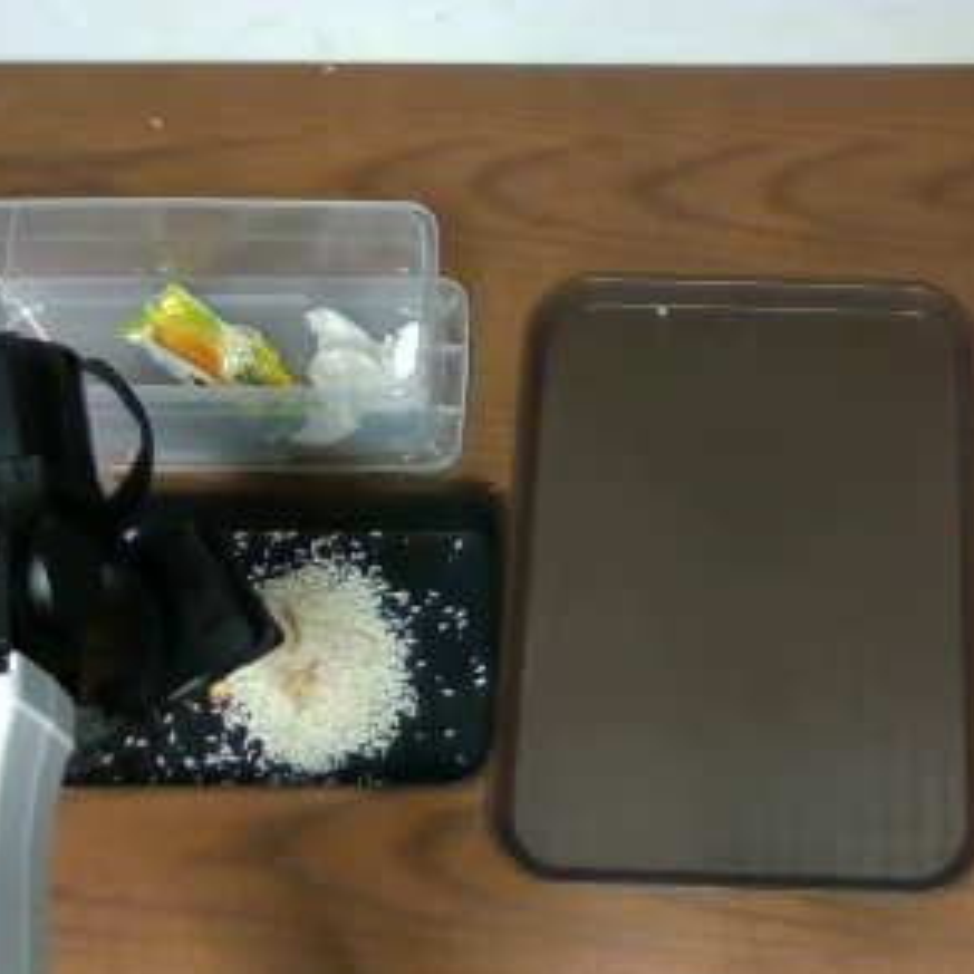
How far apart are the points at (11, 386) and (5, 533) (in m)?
0.09
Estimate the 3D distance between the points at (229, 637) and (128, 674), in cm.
5.4
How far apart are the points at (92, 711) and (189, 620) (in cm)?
5.5
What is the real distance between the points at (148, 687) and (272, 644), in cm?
5.7
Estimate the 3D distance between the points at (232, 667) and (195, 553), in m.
0.05
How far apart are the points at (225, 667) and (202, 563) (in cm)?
4.5
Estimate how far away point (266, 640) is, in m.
0.67
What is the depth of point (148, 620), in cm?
60.8
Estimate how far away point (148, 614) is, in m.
0.61
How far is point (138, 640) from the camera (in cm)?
59.7
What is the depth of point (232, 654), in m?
0.65
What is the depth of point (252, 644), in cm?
64.7
